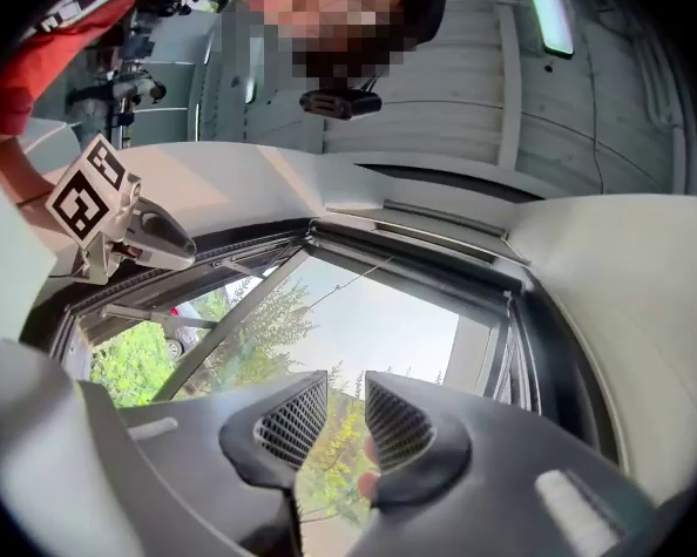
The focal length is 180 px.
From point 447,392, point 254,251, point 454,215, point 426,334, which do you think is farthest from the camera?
point 454,215

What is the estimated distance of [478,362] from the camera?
33.2cm

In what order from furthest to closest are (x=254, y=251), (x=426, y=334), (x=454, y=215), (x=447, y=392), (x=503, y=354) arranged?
(x=454, y=215) → (x=254, y=251) → (x=426, y=334) → (x=503, y=354) → (x=447, y=392)

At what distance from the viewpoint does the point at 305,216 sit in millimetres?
655

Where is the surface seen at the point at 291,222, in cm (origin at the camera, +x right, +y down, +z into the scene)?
(-20.5, -20.5, 61.4)

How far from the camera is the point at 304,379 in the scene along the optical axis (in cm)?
9.3

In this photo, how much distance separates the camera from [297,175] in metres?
0.560

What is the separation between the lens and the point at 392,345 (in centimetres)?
40.3

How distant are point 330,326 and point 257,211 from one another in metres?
0.402

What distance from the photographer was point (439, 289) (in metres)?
0.429

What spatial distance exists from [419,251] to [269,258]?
0.473 metres

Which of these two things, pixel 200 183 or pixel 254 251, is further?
pixel 254 251

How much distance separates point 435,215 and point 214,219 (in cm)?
103.9

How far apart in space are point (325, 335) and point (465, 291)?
0.372 meters

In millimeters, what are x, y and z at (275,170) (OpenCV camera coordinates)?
(-225, -336, 482)

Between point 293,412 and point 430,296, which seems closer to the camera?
point 293,412

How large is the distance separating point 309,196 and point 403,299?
0.506 metres

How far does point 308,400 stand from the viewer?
8.3cm

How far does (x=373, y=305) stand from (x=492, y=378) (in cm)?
32.9

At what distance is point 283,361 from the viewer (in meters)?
0.403

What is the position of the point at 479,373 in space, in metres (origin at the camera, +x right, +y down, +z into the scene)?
(0.292, 0.208, 0.313)

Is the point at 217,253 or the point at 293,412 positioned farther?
the point at 217,253

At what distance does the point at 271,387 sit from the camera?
78 millimetres
